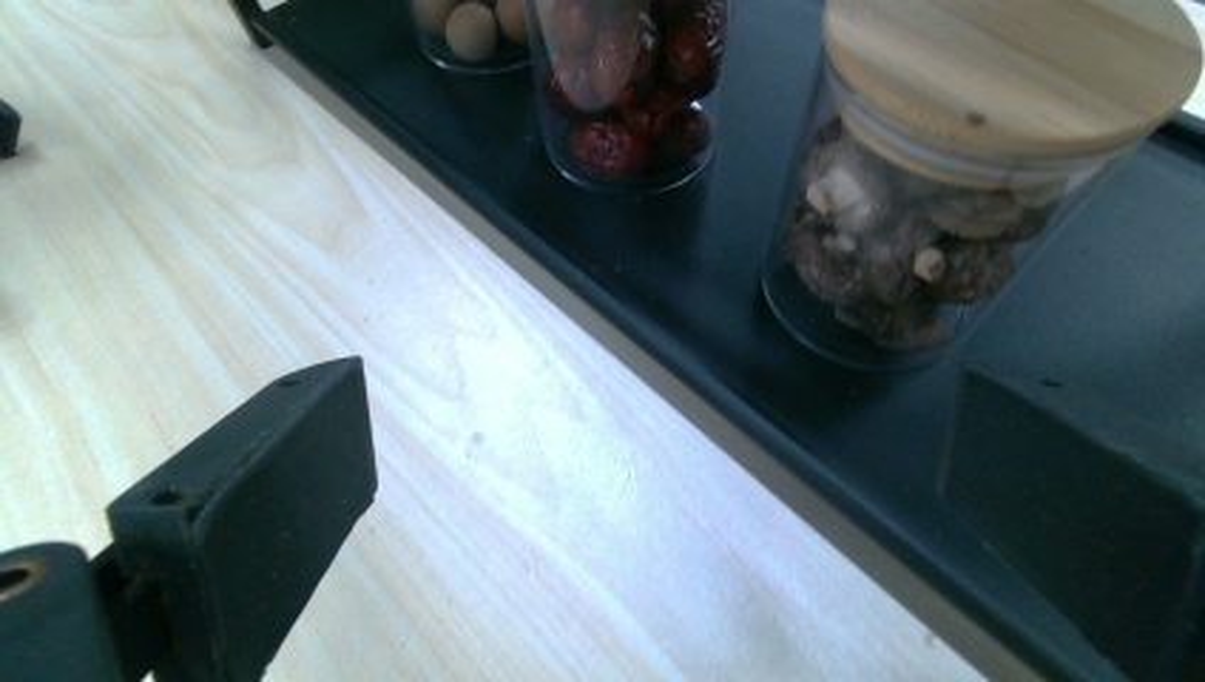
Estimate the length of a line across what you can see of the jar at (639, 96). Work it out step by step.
Physical size ≈ 5.5 cm
Edge pixels: (538, 96), (709, 96)
Size in pixels = 709 − 538 = 171 px
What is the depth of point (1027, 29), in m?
0.119
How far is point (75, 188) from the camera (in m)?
0.243
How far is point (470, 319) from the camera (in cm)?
20.2
